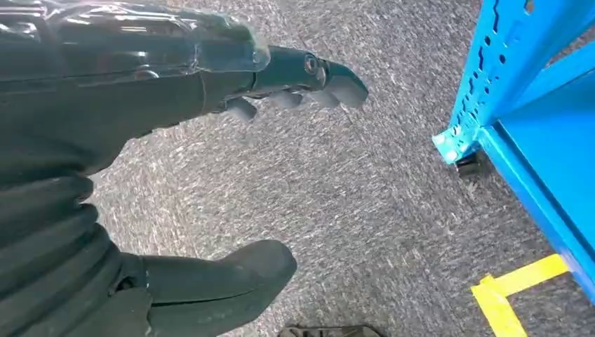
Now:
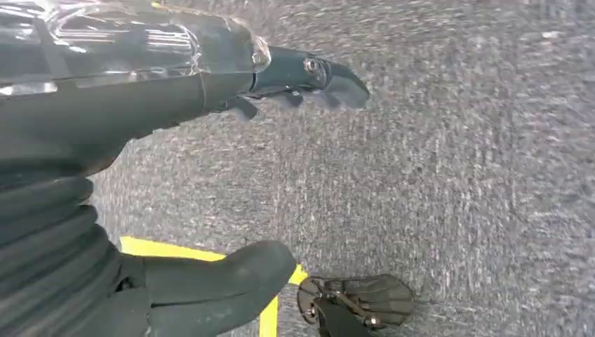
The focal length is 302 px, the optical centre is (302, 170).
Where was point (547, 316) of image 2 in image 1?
out of view
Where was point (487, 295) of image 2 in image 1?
out of view
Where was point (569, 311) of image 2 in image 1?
out of view
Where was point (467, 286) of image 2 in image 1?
out of view
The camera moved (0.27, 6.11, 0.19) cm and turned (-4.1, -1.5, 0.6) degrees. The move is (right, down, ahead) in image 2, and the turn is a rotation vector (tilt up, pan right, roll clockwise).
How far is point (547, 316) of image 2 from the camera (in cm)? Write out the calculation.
Same point in image 1: out of view, so can't triangulate
Depth by eye ≈ 47.6 cm
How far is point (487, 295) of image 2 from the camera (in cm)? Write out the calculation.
Same point in image 1: out of view, so can't triangulate
Depth by eye ≈ 50.7 cm
